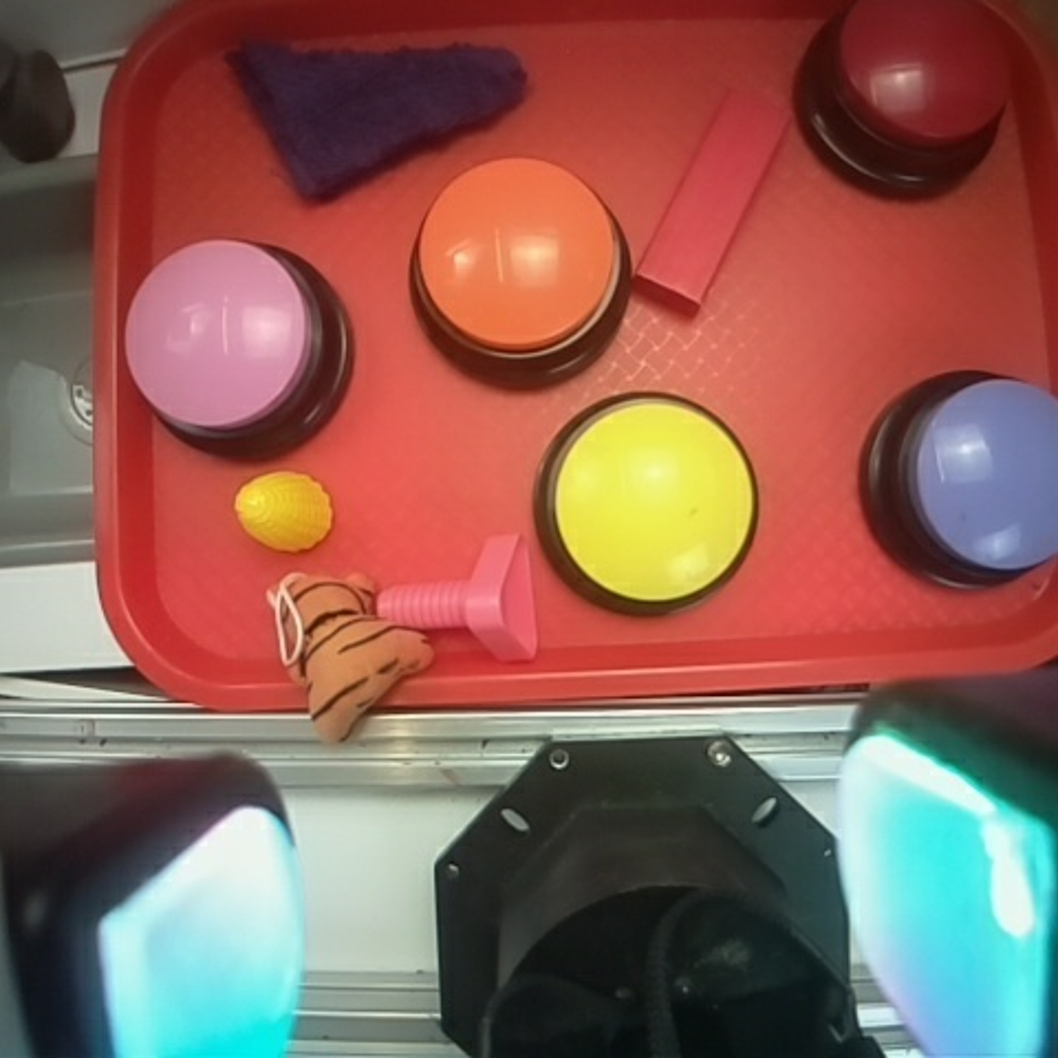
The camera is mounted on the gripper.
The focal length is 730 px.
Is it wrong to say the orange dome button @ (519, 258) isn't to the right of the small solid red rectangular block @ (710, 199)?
No.
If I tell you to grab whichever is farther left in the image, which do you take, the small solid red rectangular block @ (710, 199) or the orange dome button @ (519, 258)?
The orange dome button.
